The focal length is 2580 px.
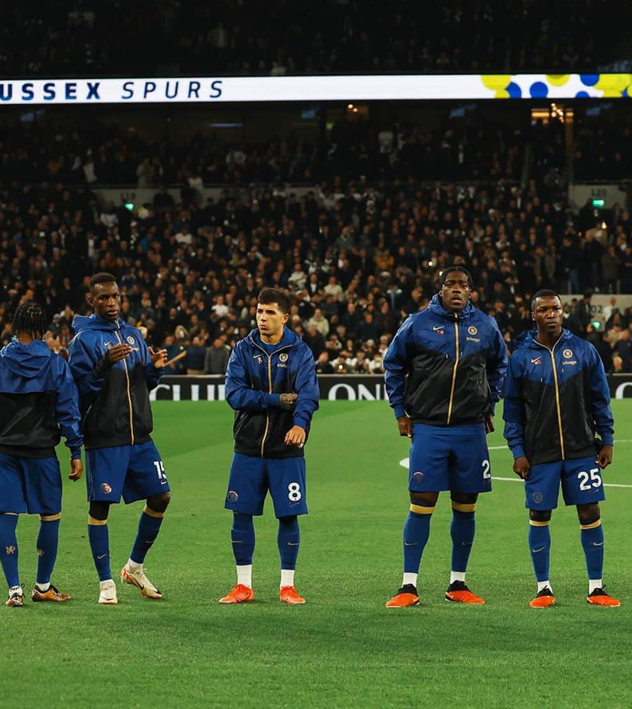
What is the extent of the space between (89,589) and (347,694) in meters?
5.64

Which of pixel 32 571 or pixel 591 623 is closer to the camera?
pixel 591 623

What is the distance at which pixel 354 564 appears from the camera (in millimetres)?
19336

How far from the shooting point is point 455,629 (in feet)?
47.7

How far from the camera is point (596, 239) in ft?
207

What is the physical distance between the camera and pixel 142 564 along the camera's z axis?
1719cm

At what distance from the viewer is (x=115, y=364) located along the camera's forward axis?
643 inches

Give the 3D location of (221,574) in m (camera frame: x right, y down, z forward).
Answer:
(-0.68, 1.58, 18.55)

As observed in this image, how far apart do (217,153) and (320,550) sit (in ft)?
175

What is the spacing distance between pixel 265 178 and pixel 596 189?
923 cm

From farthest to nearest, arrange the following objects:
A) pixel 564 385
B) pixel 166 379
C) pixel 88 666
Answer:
pixel 166 379 > pixel 564 385 > pixel 88 666

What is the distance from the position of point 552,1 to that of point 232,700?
60.2 metres

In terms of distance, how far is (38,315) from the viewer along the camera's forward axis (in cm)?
1623

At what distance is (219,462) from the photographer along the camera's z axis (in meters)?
33.5

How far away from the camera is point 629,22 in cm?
6844

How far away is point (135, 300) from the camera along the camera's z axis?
202 ft

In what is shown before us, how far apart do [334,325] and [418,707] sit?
46404mm

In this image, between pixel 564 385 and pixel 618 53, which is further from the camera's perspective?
pixel 618 53

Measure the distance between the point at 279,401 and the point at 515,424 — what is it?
1530 millimetres

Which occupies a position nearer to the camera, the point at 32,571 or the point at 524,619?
the point at 524,619

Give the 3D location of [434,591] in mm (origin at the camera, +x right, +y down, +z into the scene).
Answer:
(781, 1559, 17026)

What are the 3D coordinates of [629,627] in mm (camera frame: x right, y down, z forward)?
(1760, 1536, 14530)

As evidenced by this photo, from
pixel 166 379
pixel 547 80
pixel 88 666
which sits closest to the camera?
pixel 88 666
